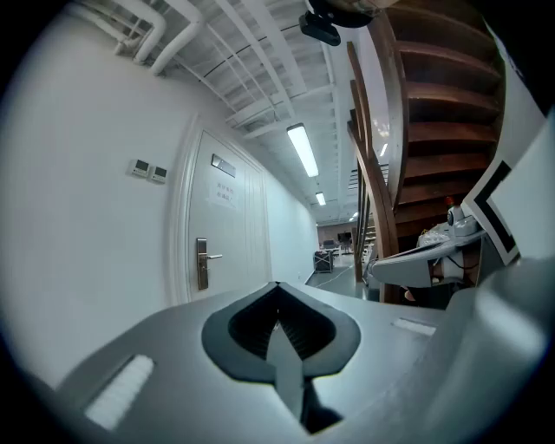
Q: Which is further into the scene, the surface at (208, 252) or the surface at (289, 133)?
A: surface at (289, 133)
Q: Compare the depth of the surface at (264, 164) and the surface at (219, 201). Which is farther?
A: surface at (264, 164)
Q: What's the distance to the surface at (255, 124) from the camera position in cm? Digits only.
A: 144.4
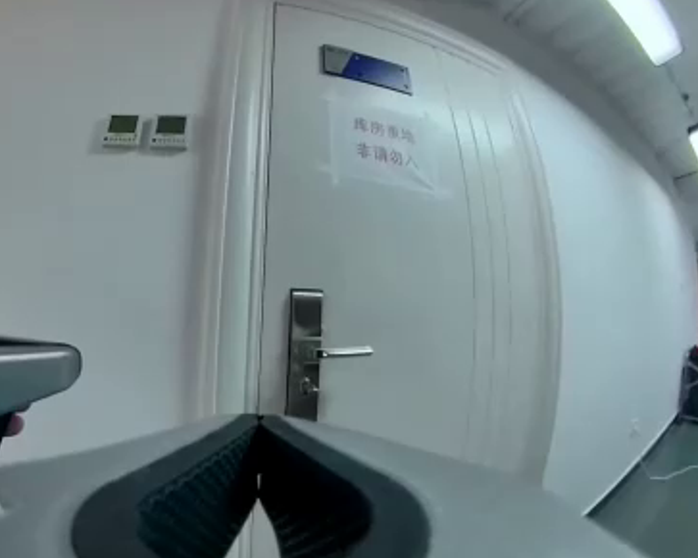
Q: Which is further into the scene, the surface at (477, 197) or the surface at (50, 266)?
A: surface at (477, 197)
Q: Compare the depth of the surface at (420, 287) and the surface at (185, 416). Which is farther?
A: surface at (420, 287)
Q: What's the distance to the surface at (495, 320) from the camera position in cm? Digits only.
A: 82.4
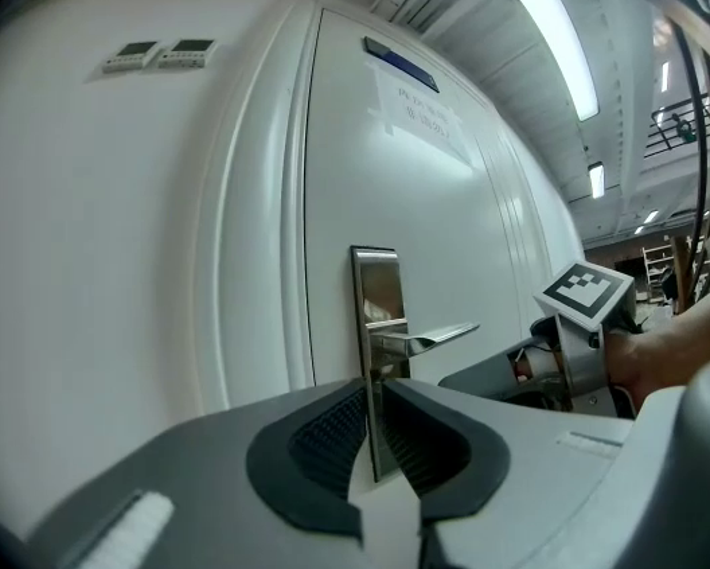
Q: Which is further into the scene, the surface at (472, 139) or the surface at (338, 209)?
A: surface at (472, 139)
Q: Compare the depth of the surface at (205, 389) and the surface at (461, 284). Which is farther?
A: surface at (461, 284)
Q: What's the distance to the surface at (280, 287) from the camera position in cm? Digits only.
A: 20.5
